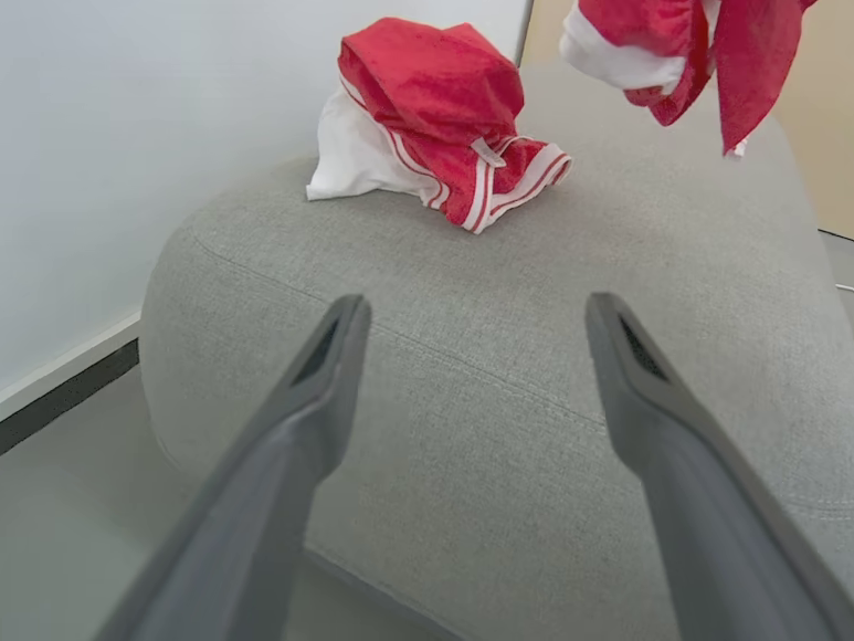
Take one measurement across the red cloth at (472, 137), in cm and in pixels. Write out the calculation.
Physical span ≈ 17.3 cm
Edges: (389, 17), (519, 205)
Apparent span = √((519 - 389)² + (205 - 17)²) = 229 px
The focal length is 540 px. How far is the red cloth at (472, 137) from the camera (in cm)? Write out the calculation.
Distance from the camera = focal length × physical span / apparent span = 540 × 17.3 / 229 = 40.8 cm
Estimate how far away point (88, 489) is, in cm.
55.4
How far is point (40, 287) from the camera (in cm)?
55.6
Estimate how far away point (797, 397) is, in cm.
33.7
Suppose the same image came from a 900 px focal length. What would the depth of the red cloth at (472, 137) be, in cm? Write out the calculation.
Distance from the camera = focal length × physical span / apparent span = 900 × 17.3 / 229 = 68.0 cm
